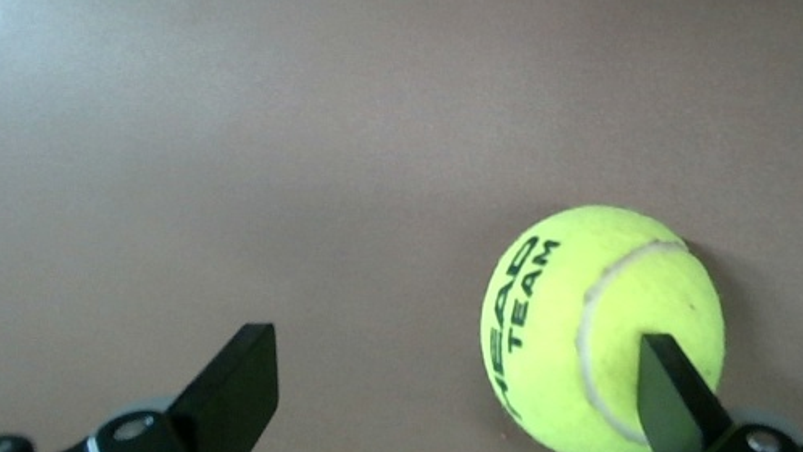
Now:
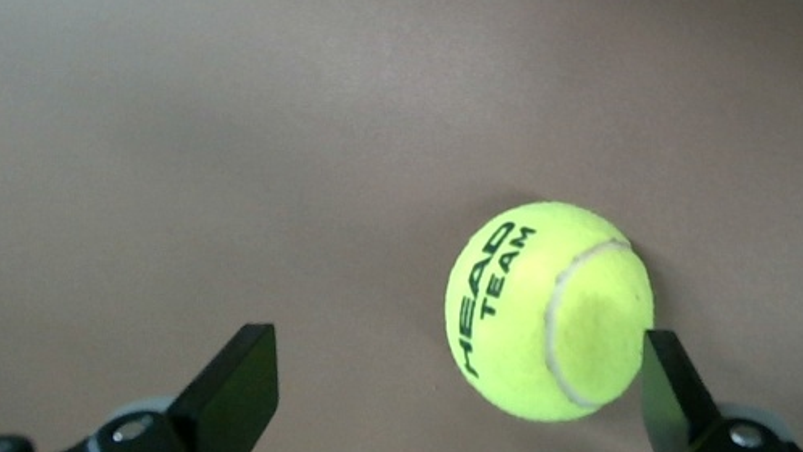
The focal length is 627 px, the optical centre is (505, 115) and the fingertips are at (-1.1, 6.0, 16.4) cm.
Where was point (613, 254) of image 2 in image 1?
[654, 258]
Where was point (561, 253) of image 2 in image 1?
[589, 266]
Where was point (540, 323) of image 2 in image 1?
[573, 351]
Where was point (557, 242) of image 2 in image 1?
[583, 254]
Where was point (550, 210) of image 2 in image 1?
[579, 217]
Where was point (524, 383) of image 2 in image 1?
[568, 422]
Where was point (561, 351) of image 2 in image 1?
[602, 381]
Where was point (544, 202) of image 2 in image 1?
[575, 208]
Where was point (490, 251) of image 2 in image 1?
[514, 273]
